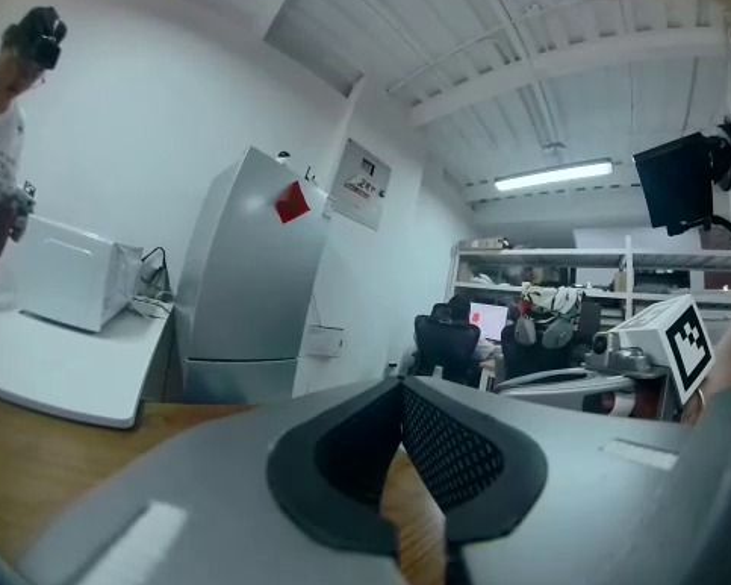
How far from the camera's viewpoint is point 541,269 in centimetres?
220.3

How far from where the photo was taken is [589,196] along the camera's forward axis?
6.488 feet

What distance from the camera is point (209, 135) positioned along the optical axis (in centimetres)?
113.7

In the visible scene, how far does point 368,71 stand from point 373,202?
48.70 inches

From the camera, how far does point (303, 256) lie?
1.07 meters

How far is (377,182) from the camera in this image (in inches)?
67.27

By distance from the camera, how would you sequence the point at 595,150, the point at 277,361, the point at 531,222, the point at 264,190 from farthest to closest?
the point at 531,222 > the point at 595,150 > the point at 277,361 > the point at 264,190

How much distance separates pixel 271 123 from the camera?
4.409 feet

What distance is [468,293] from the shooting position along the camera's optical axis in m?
2.81

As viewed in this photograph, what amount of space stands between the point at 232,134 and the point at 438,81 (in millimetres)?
1687

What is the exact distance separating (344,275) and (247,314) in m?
0.82

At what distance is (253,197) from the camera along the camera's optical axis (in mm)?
835

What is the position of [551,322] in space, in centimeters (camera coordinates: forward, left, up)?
(83.6, -83.5, -15.5)

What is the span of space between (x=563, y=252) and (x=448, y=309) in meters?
1.54

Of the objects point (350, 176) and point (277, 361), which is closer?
point (277, 361)

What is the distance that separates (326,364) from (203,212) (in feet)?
3.96

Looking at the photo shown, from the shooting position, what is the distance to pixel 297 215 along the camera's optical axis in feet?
3.26

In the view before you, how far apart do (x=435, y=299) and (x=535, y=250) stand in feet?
4.34

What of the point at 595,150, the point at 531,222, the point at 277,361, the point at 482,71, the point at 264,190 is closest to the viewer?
the point at 264,190

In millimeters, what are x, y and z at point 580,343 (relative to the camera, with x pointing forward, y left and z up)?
(805, -1008, -274)

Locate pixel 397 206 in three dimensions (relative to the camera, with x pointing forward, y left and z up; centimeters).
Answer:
(187.4, -26.4, 74.2)

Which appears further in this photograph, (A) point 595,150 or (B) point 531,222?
(B) point 531,222

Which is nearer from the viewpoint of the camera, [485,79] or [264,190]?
[264,190]
